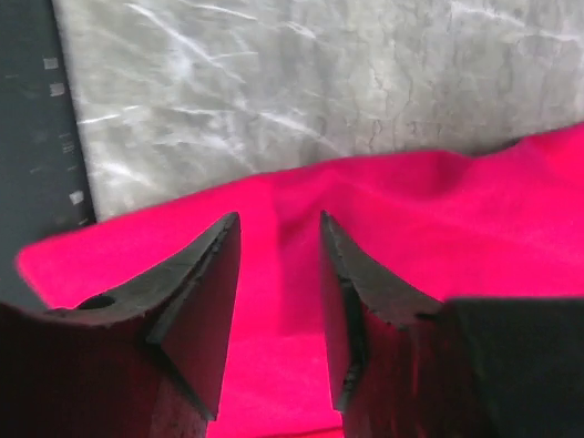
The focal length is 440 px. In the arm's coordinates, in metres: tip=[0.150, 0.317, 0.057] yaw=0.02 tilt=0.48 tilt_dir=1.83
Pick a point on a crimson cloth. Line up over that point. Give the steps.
Crimson cloth: at (534, 219)
Spot straight below the gripper: (294, 174)
Error right in the image ≈ 0.099 m
Error up in the image ≈ -0.012 m
Image right, in the arm's axes = (cos(yaw), sin(yaw)) = (cos(0.02), sin(0.02)) = (1.000, 0.020)
Image up, in the arm's axes = (-sin(yaw), cos(yaw)) = (-0.020, 1.000)
Move = error right × image right + error up × image up = 0.099 × (1.000, 0.020) + (-0.012) × (-0.020, 1.000) = (0.099, -0.010) m
Target = tip + move = (0.150, 0.317) + (0.099, -0.010) = (0.249, 0.307) m
Distance to move = √(0.099² + (-0.010)²) = 0.100 m
Lined up before moving (within 0.02 m)? 0.100 ≥ 0.02, so no
